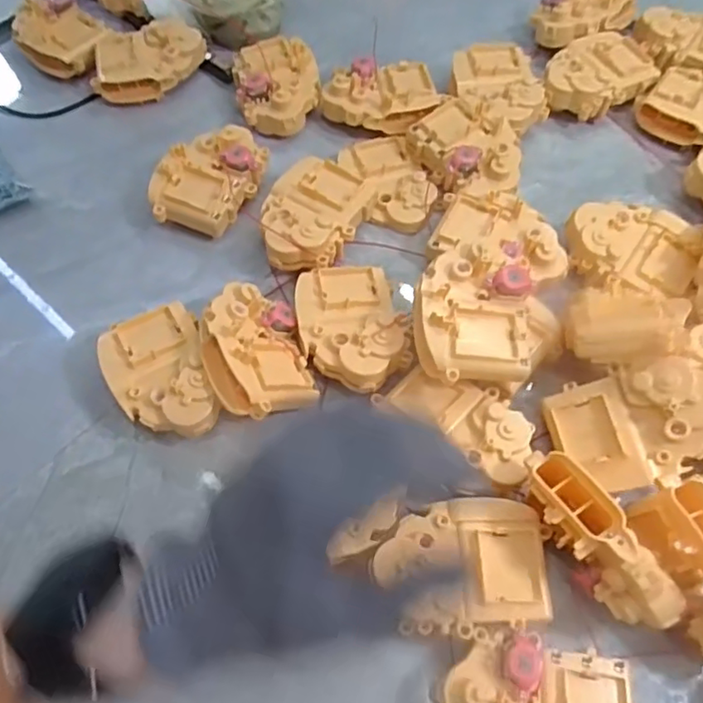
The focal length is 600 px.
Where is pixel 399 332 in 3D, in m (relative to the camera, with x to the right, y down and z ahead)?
(0.031, -0.012, 0.397)

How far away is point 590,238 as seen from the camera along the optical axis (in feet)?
1.442

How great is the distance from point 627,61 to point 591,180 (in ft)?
0.385

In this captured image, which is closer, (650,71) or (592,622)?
(592,622)

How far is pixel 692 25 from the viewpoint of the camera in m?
0.567

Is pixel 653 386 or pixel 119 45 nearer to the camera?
pixel 653 386

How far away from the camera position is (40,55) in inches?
22.32

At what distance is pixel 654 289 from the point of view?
43.0 cm

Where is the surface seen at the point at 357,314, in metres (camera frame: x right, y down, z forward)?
(0.004, -0.025, 0.413)

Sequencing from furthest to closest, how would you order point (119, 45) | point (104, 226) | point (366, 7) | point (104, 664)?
point (366, 7), point (119, 45), point (104, 226), point (104, 664)

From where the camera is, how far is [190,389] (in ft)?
1.247

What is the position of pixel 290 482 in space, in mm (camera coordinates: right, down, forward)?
(-21, 45, 204)

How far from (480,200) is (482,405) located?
0.170 metres

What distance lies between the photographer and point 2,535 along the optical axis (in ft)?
1.199

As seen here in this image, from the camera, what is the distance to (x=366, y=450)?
0.219 metres

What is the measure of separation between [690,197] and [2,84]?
116.5 cm

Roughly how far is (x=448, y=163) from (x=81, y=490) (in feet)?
1.185

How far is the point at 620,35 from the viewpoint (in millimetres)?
556

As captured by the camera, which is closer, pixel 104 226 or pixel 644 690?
pixel 644 690

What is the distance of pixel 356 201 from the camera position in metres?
0.465

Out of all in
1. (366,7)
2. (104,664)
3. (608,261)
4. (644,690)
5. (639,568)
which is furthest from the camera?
(366,7)

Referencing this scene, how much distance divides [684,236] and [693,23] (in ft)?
0.836

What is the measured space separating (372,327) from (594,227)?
183mm
